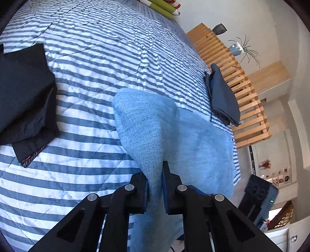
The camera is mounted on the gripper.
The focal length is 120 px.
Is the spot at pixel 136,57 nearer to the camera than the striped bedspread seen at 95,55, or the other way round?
the striped bedspread seen at 95,55
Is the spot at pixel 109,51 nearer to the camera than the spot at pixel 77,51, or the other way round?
the spot at pixel 77,51
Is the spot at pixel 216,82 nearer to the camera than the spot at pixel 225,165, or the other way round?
the spot at pixel 225,165
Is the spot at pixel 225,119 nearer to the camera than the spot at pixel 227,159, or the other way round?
the spot at pixel 227,159
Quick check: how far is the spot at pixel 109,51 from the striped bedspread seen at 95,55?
4.4 cm
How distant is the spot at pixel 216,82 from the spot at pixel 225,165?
36.9 cm
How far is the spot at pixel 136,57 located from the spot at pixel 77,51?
15.3 cm
